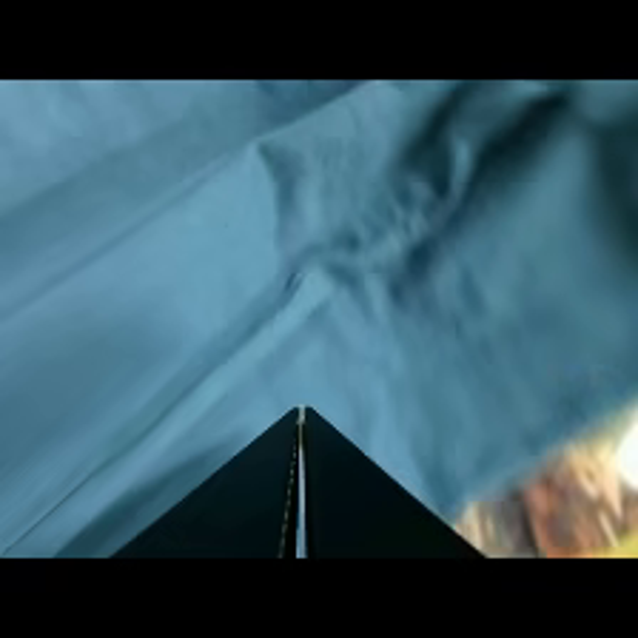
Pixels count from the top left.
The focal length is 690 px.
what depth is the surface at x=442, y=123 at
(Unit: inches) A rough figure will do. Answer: approximately 11in
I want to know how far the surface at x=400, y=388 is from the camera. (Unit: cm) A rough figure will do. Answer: approximately 26cm
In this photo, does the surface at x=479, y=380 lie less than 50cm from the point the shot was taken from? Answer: yes
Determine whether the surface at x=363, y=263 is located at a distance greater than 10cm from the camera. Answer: yes
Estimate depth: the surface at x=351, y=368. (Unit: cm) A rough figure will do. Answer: approximately 25cm
